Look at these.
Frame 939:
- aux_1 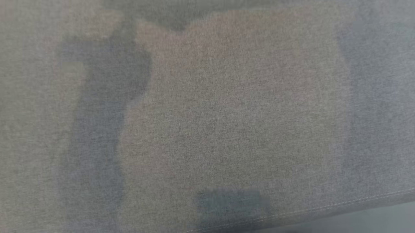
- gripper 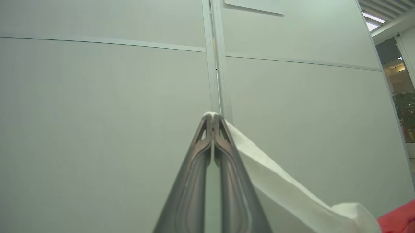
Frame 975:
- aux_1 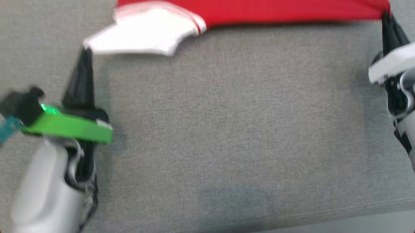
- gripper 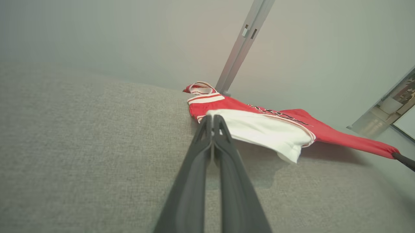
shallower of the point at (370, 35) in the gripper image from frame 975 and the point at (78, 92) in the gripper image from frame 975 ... the point at (78, 92) in the gripper image from frame 975
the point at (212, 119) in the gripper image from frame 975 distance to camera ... 9.9 centimeters
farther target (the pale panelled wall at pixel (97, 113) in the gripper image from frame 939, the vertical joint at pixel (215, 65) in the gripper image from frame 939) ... the vertical joint
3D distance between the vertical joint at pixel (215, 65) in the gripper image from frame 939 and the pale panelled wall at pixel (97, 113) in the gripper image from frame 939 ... 42.3 centimeters
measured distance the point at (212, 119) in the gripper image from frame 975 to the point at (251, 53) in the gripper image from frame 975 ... 57.8 centimeters
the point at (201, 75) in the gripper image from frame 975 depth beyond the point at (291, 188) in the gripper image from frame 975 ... 40.6 centimeters
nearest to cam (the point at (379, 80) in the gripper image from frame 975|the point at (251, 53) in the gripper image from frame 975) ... the point at (251, 53) in the gripper image from frame 975
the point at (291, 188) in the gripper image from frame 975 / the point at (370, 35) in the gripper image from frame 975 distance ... 86.0 centimeters
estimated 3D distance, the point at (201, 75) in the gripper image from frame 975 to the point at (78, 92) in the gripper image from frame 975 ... 44.0 centimeters
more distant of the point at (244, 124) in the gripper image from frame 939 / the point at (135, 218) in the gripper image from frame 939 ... the point at (244, 124) in the gripper image from frame 939
